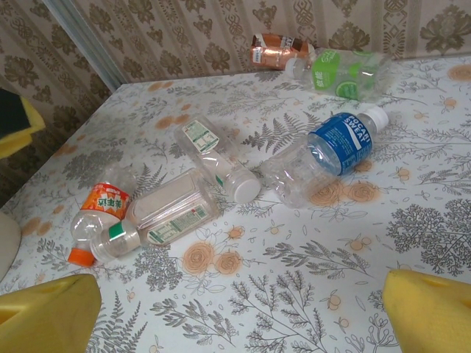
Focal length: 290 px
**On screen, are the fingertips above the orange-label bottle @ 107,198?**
No.

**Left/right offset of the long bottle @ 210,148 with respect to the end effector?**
Left: 1.4 inches.

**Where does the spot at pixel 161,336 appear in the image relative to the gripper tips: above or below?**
Below.

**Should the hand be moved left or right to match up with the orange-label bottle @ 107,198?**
Left.

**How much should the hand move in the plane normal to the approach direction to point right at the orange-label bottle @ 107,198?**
Left: 7.2 inches, then down: 5.1 inches.

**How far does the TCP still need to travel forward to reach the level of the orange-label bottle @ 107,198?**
11.2 inches.

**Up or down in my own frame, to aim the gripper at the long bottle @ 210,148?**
Down.

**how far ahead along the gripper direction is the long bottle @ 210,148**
11.4 inches.

